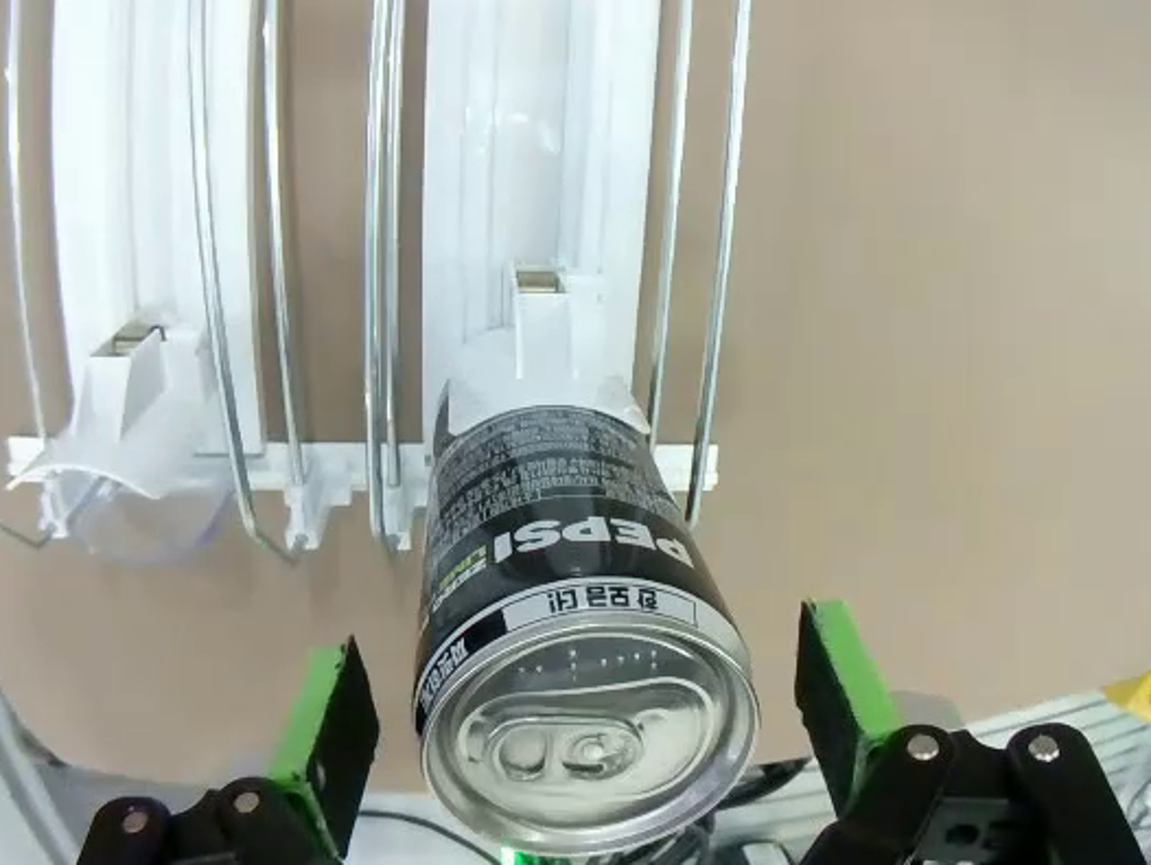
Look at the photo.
### 2.9 cm of clearance, enough for the can?
No.

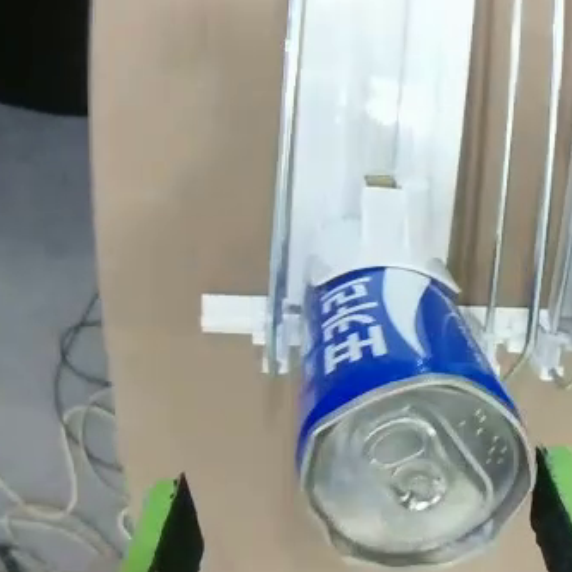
### 10 cm of clearance, enough for the blue-and-white aluminium can?
Yes.

